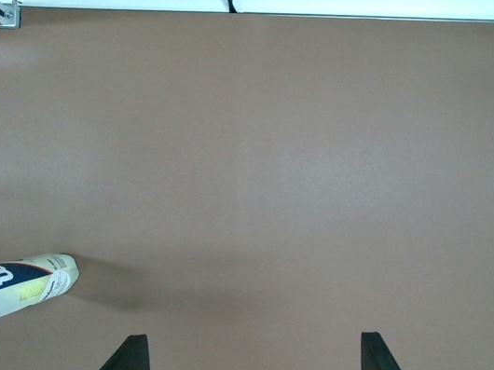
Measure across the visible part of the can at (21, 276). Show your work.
Actual span ≈ 7.1 cm
Endpoints: (16, 260), (31, 305)
Apparent span = √((31 - 16)² + (305 - 260)²) = 47 px
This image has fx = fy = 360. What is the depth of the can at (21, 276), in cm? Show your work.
Distance from the camera = focal length · actual span / apparent span = 360 · 7.1 / 47 = 54.4 cm
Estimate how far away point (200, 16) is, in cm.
64.9
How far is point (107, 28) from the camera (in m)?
0.649
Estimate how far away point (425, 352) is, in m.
0.646
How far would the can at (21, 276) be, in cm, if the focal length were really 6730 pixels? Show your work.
Distance from the camera = focal length · actual span / apparent span = 6730 · 7.1 / 47 = 1016.7 cm
